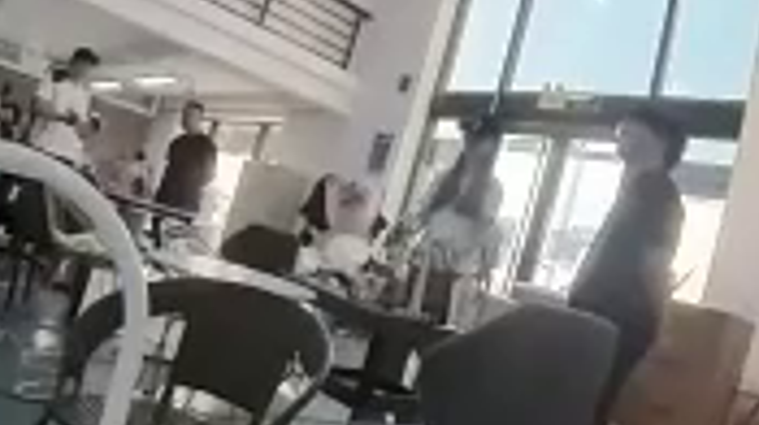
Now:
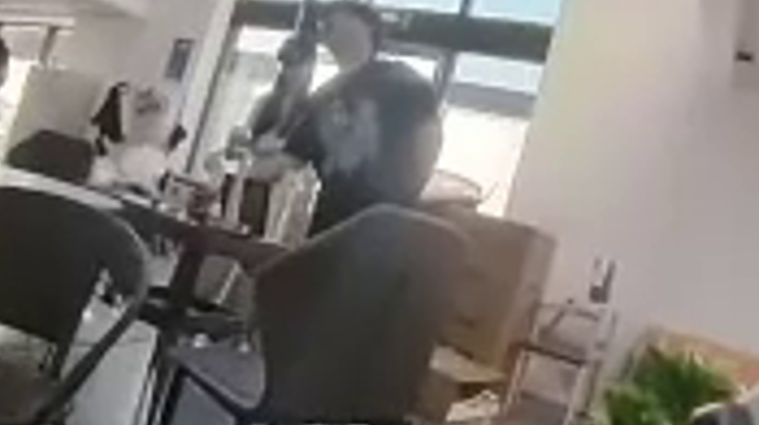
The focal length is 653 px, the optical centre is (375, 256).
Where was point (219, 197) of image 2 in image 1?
[405, 286]
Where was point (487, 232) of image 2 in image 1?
[682, 318]
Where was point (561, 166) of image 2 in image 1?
[755, 247]
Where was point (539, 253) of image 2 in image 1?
[736, 339]
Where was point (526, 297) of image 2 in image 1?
[722, 385]
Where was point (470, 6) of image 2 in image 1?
[660, 87]
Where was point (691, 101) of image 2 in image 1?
out of view
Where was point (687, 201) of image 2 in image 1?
out of view
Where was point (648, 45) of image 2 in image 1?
out of view
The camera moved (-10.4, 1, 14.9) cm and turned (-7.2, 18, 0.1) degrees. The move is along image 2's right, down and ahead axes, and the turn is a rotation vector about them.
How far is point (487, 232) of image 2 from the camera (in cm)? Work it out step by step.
Match in image 1: (682, 318)
Lens distortion: too large to triangulate
Estimated depth ≈ 386.9 cm
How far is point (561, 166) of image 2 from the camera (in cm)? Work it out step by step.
Match in image 1: (755, 247)
Lens distortion: too large to triangulate
Estimated depth ≈ 458.3 cm
